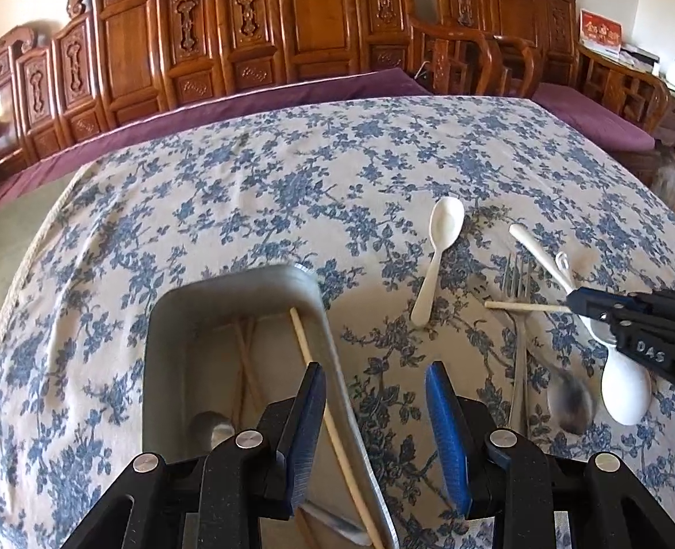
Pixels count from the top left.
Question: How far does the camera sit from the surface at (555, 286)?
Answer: 0.283 metres

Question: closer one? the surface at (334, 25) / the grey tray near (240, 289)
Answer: the grey tray near (240, 289)

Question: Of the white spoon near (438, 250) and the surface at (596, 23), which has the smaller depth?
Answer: the white spoon near (438, 250)

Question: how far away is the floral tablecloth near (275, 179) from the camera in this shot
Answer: 0.431 metres

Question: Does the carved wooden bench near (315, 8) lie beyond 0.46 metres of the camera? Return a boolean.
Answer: true

